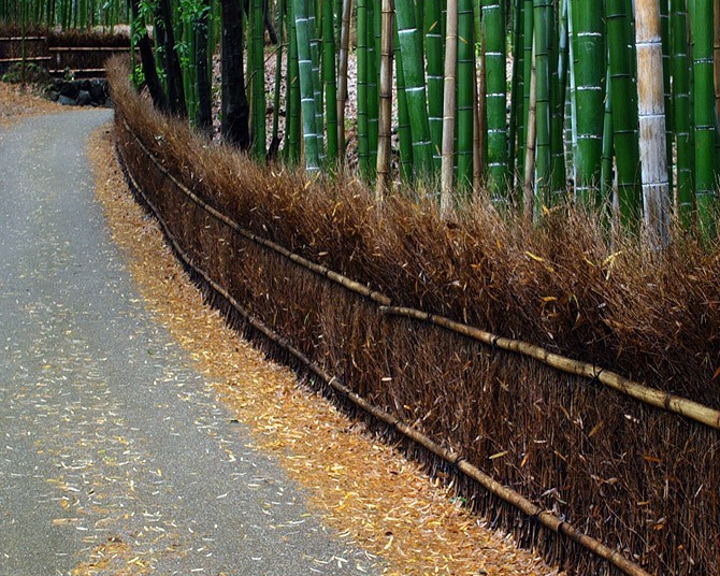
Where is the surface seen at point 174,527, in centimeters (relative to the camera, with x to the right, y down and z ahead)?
(-58, 76, 402)

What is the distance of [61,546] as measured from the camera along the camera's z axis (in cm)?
381

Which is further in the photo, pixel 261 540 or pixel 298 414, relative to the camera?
pixel 298 414

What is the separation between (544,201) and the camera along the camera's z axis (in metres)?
4.17

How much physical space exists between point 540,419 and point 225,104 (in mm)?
6080

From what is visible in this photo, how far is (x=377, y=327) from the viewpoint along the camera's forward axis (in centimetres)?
501

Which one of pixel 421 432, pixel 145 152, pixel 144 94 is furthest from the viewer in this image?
pixel 144 94

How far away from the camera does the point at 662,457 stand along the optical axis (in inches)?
117

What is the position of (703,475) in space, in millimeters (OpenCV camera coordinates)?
(779, 425, 2824)

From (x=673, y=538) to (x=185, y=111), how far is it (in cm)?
1112

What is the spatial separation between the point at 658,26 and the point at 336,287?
2416mm

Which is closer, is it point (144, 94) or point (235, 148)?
point (235, 148)

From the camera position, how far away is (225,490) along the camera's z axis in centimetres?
443

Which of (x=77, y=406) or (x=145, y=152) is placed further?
(x=145, y=152)

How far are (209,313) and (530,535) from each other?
14.8 ft

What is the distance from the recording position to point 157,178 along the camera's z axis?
11.0 metres

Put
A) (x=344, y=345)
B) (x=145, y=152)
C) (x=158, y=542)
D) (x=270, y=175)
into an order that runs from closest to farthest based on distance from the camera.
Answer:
(x=158, y=542) → (x=344, y=345) → (x=270, y=175) → (x=145, y=152)

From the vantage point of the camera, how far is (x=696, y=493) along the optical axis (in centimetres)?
284

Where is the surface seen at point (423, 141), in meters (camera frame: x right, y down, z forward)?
(0.27, -0.61, 5.23)

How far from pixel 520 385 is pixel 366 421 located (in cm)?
148

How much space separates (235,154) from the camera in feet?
27.1

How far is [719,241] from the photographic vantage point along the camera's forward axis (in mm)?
2871

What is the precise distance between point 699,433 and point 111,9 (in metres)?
23.1
